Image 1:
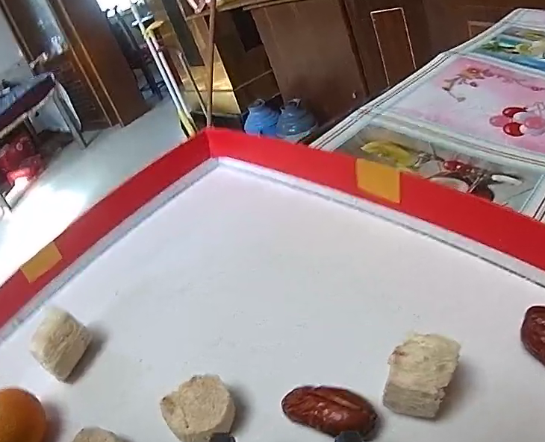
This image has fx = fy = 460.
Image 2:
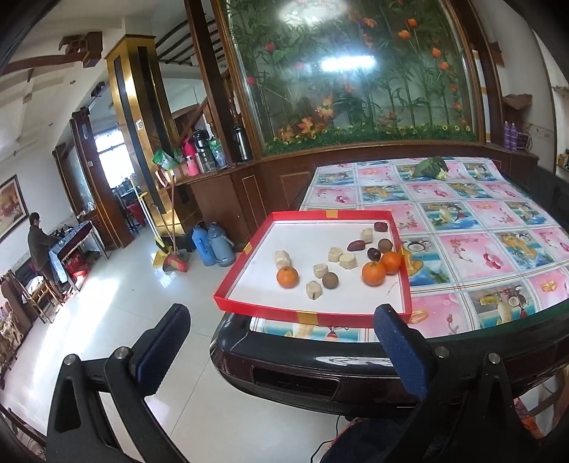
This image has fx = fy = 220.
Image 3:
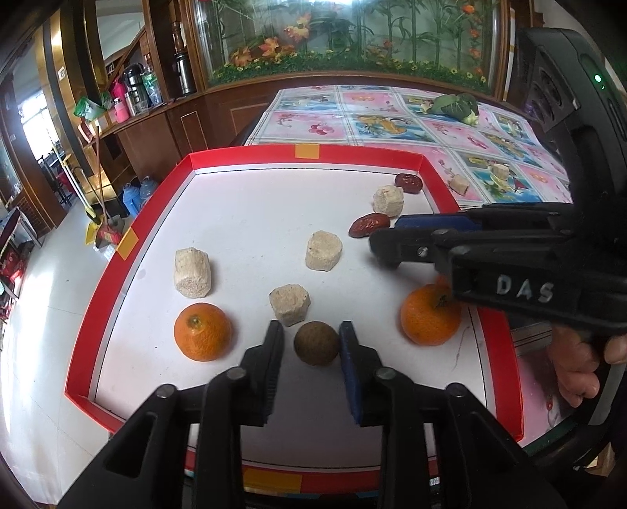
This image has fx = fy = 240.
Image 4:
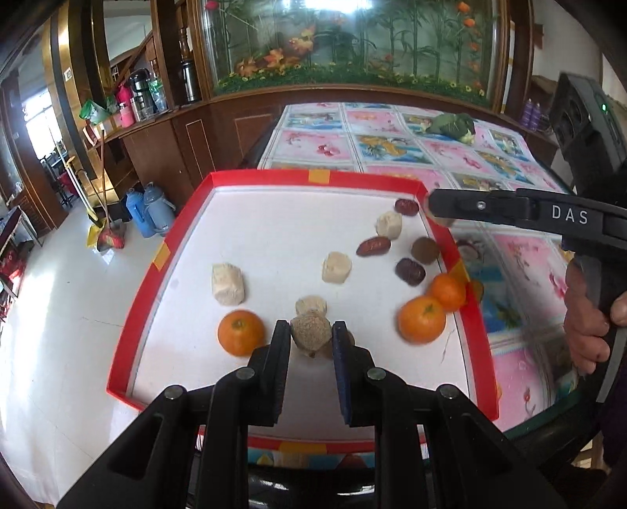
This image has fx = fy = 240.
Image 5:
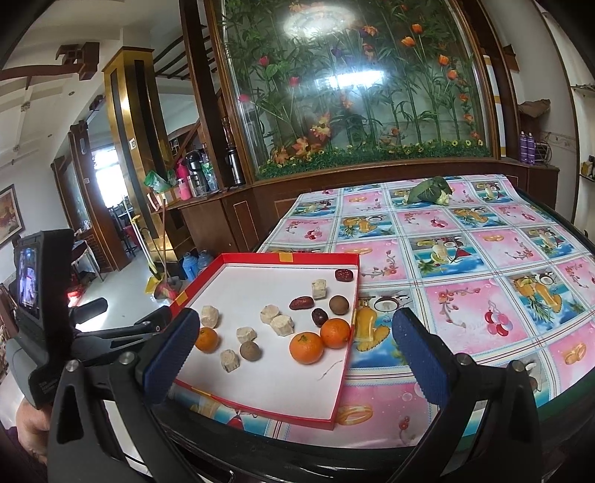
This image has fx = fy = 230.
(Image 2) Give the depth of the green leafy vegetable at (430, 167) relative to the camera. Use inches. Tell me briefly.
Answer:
About 22.0 in.
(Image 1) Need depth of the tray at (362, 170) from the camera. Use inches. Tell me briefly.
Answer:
8.3 in, roughly.
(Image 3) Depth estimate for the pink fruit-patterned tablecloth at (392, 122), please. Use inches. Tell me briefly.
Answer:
Depth: 14.2 in.
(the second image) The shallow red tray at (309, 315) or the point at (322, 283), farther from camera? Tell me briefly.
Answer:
The point at (322, 283), by depth.
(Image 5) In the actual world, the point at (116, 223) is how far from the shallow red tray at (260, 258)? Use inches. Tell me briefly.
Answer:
It's about 149.0 in.
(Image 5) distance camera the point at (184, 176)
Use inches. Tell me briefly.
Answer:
It's roughly 68.4 in from the lens.
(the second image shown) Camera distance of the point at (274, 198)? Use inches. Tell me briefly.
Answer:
It's roughly 68.1 in from the lens.
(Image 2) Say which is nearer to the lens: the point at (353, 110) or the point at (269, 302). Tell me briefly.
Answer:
The closer one is the point at (269, 302).
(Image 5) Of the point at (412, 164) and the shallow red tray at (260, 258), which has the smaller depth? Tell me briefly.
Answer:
The shallow red tray at (260, 258).
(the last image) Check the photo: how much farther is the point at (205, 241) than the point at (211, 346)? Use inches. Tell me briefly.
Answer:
The gap is 58.4 in.
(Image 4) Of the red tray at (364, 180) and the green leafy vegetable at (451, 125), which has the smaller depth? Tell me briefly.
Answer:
I'd say the red tray.
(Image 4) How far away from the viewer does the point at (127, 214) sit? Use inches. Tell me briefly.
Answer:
It's 58.5 in away.
